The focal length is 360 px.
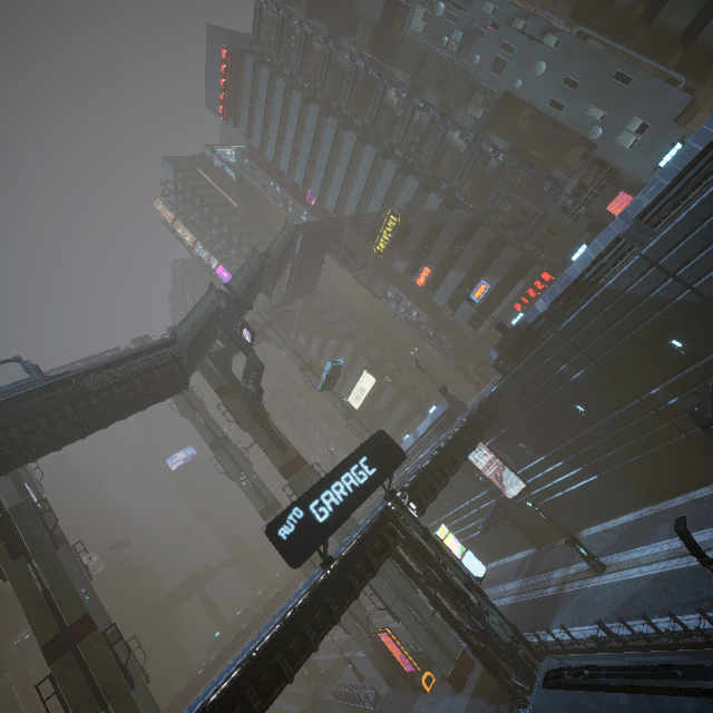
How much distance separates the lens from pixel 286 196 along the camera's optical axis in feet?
164

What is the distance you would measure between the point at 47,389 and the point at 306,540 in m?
18.2

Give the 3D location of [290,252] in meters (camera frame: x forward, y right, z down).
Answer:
(43.09, -8.01, -12.59)

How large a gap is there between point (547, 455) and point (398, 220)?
86.7 feet

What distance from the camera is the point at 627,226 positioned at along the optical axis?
18969 mm

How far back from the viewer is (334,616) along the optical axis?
15.4m

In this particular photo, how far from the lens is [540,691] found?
39.2ft

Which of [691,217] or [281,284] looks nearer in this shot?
[691,217]

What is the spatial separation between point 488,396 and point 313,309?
115 ft

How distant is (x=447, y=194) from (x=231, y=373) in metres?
27.1

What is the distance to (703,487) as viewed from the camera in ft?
68.3

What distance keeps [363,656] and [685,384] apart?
148ft

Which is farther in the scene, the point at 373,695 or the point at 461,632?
the point at 373,695

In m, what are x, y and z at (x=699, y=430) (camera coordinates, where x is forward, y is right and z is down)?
(19.77, 18.99, 4.11)

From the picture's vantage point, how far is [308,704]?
155 feet

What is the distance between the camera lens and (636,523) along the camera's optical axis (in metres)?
23.0

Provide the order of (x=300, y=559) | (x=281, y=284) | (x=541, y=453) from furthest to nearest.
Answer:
1. (x=281, y=284)
2. (x=541, y=453)
3. (x=300, y=559)

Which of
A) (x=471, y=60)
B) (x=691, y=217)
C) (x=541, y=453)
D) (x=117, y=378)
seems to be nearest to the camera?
(x=691, y=217)

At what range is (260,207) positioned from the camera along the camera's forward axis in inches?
2655

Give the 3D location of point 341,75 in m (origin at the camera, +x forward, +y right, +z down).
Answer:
(39.09, -1.65, -30.85)

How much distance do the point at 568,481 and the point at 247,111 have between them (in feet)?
179

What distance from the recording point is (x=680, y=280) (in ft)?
59.6
